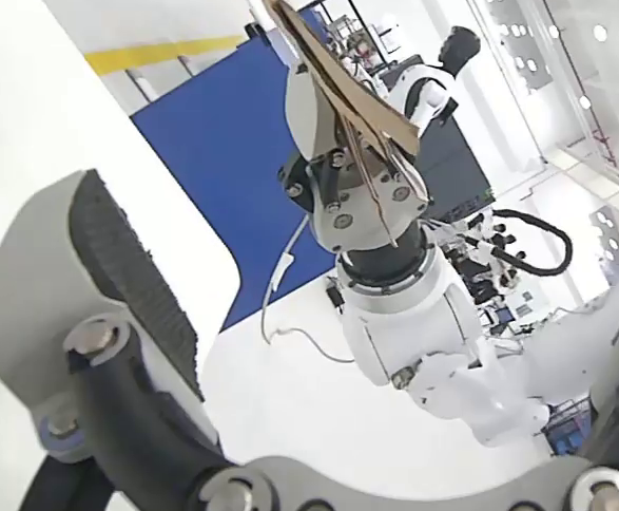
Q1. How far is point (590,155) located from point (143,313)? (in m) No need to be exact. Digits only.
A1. 8.0

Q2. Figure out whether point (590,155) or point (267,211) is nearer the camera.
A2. point (267,211)

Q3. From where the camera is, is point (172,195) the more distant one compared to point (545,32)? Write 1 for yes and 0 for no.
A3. 0

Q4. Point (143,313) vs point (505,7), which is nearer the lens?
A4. point (143,313)

